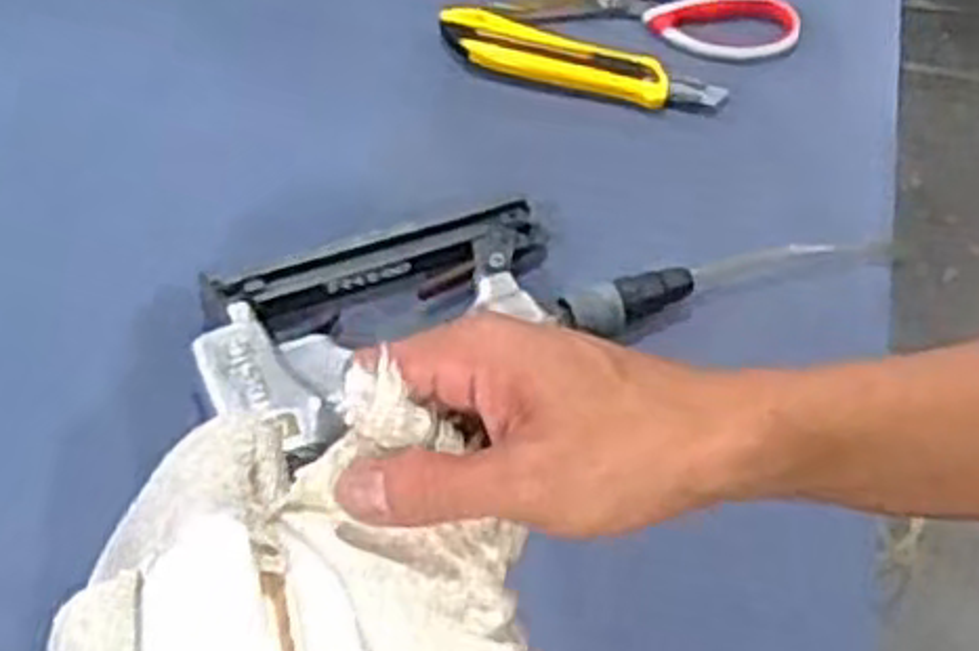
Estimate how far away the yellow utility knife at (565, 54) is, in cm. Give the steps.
Edge pixels: (439, 25), (719, 109)
True size parallel to the image plane: about 17.5 cm
Apparent size = sqrt((719 - 439)^2 + (109 - 25)^2) = 292 px
Focal length: about 1290 px
Distance from the camera = focal length * true size / apparent size = 1290 * 17.5 / 292 = 77.3 cm
